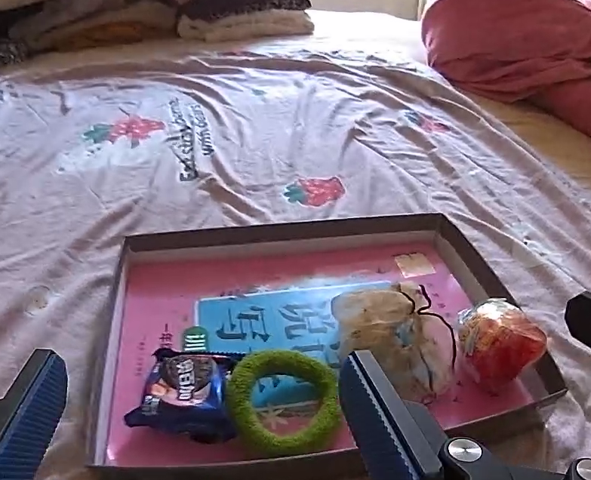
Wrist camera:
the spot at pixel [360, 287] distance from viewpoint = 16 in.
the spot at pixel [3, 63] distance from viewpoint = 41 in.
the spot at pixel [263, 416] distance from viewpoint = 11 in.
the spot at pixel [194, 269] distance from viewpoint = 16 in.
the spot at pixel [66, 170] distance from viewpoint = 21 in.
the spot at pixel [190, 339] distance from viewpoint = 13 in.
